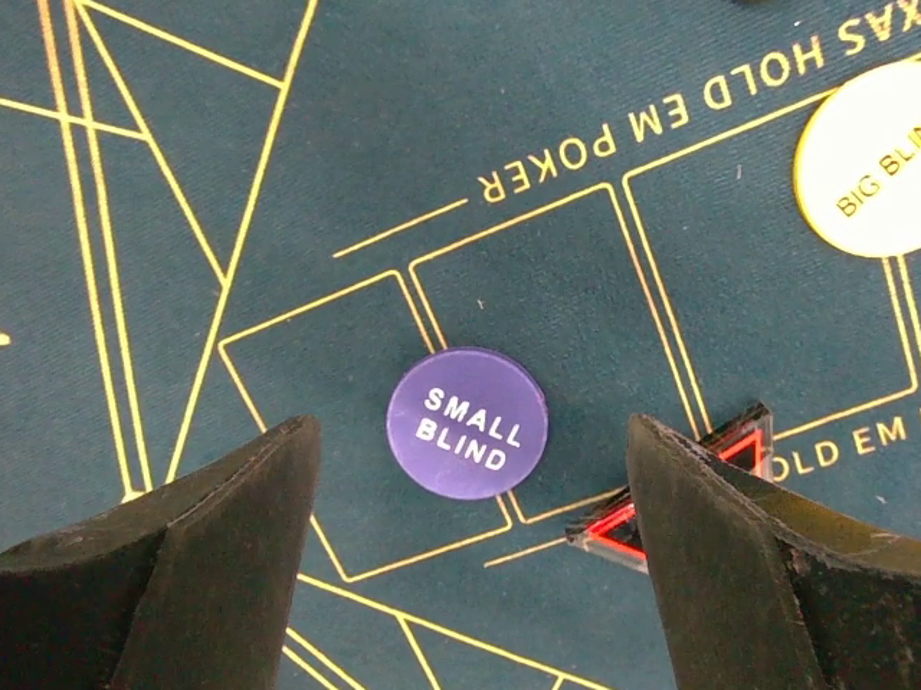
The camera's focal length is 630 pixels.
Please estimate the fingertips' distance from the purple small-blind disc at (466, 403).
Approx. 37 mm
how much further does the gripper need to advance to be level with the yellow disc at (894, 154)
Approx. 63 mm
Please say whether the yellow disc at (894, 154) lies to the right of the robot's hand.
Yes
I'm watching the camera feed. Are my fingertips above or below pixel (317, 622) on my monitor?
Above
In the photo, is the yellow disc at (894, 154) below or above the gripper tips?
Above
